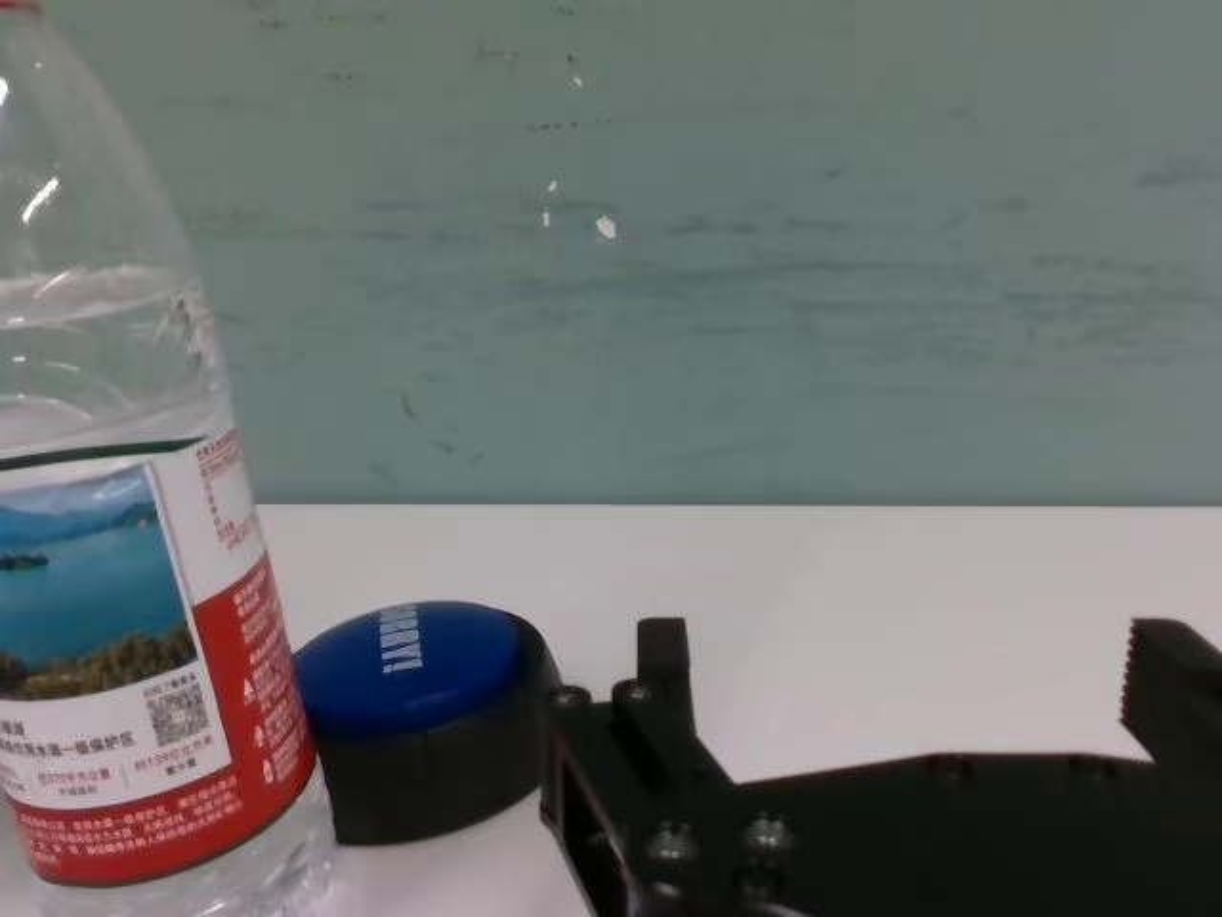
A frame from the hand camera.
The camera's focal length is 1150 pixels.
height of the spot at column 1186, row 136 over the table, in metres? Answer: approximately 0.141 m
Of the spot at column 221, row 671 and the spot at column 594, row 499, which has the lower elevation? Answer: the spot at column 594, row 499
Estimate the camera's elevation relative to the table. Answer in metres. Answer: approximately 0.183 m
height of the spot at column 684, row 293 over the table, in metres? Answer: approximately 0.094 m
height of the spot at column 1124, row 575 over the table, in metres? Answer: approximately 0.000 m
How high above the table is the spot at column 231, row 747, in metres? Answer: approximately 0.061 m
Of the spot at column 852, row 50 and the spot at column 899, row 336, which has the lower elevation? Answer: the spot at column 899, row 336
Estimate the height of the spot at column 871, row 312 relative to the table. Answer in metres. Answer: approximately 0.082 m
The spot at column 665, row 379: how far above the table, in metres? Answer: approximately 0.057 m
